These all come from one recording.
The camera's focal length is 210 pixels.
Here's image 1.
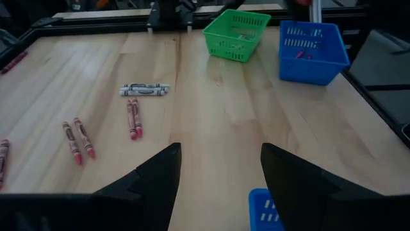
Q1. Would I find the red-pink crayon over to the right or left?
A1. left

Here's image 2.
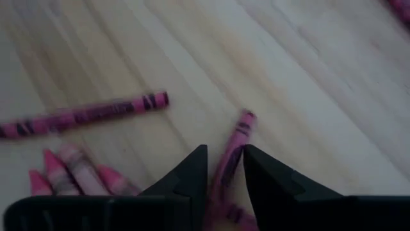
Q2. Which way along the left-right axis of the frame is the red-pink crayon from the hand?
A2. left

